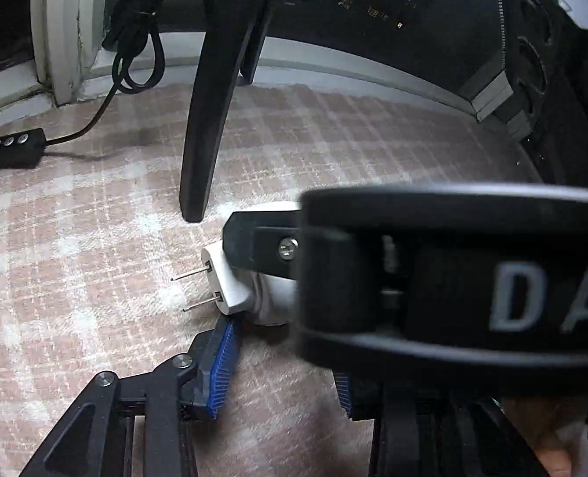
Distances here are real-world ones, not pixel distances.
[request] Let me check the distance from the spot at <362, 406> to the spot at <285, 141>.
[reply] Roughly 195mm.
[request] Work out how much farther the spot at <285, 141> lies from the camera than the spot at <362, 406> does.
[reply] Around 146mm deeper.
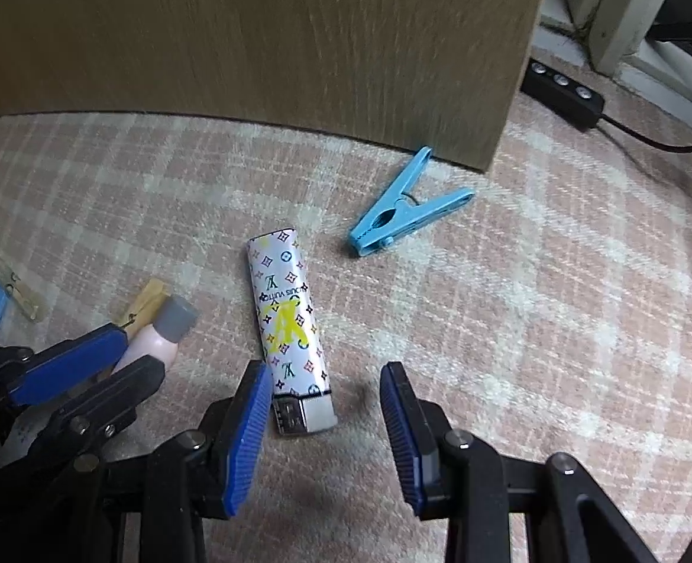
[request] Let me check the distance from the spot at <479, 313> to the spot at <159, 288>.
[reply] Roughly 141mm.
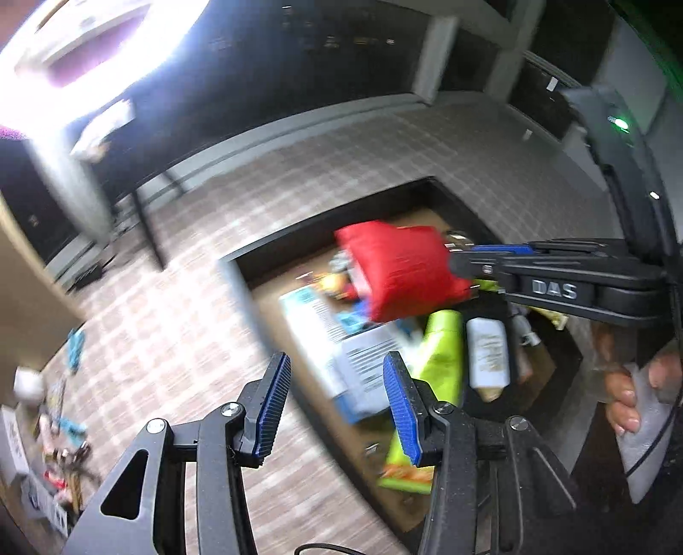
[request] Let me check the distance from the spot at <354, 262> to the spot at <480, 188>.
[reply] Roughly 357mm.
